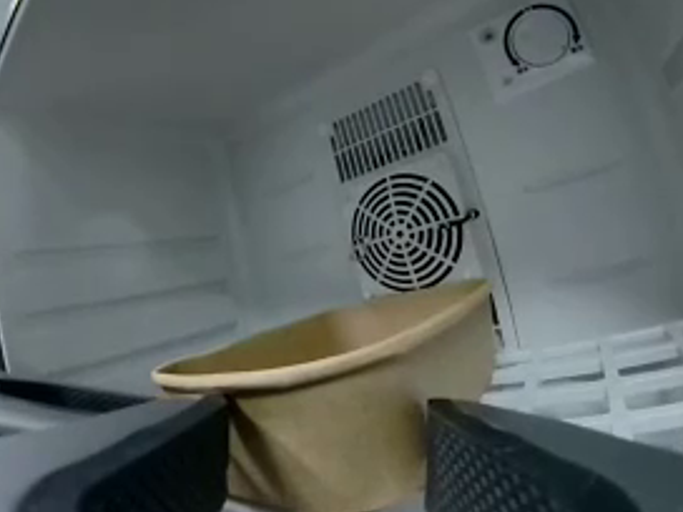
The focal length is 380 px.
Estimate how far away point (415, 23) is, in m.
0.24
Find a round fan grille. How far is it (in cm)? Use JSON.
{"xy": [408, 232], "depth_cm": 24.6}
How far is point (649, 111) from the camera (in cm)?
16.9
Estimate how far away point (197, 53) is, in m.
0.22
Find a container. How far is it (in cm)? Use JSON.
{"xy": [327, 395], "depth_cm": 8.8}
